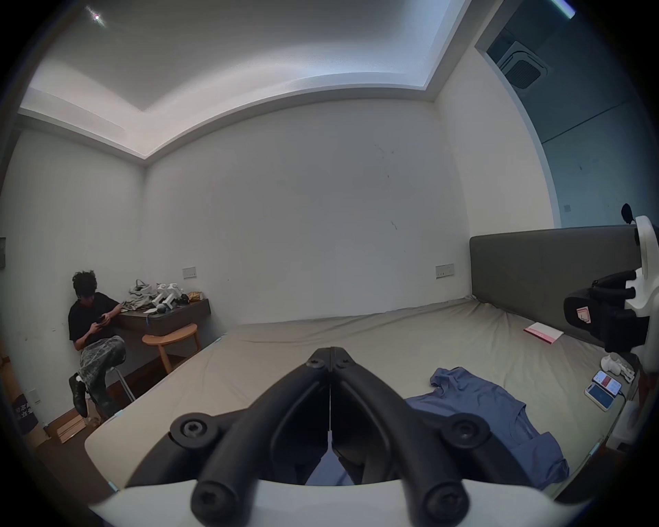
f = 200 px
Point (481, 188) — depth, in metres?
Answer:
Depth: 1.103 m.
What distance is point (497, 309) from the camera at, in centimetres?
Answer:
97.6 cm, roughly.
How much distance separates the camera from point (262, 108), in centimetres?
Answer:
130.0 cm or so.
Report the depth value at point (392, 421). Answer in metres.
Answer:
Approximately 0.050 m.
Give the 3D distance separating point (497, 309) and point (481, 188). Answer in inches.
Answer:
I'd say 35.0 in.
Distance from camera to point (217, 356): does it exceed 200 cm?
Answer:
Nope
